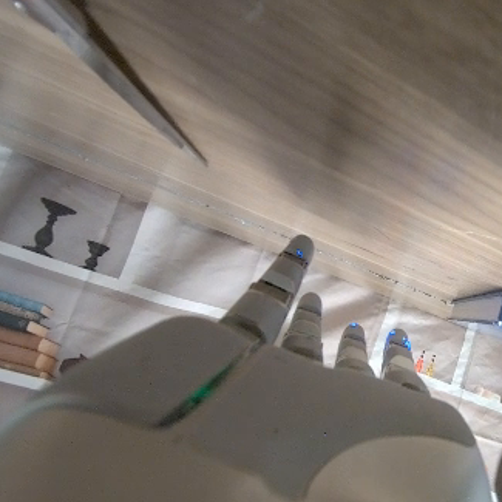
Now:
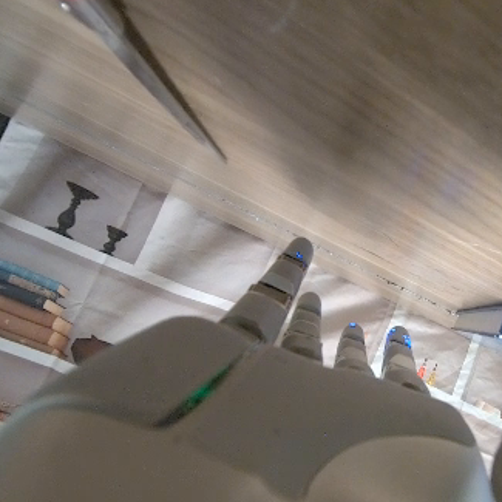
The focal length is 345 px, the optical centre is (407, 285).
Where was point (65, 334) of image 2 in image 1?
[52, 355]
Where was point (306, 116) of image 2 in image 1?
[289, 110]
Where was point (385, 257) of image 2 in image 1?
[377, 252]
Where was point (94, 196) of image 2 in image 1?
[72, 211]
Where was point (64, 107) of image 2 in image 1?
[30, 119]
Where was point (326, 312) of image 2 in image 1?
[325, 311]
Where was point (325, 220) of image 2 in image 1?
[313, 218]
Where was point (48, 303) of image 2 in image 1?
[32, 325]
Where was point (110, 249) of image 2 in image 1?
[92, 264]
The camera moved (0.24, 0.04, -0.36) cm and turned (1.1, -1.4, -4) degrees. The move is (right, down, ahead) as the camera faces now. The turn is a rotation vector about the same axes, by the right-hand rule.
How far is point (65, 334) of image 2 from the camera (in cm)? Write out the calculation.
Match in image 1: (52, 355)
Lens distortion: small, but non-square pixels can throw off triangulation
Depth ≈ 54.9 cm
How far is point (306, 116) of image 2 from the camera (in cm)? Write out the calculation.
Match in image 1: (289, 110)
Lens distortion: small, but non-square pixels can throw off triangulation
Depth ≈ 11.0 cm
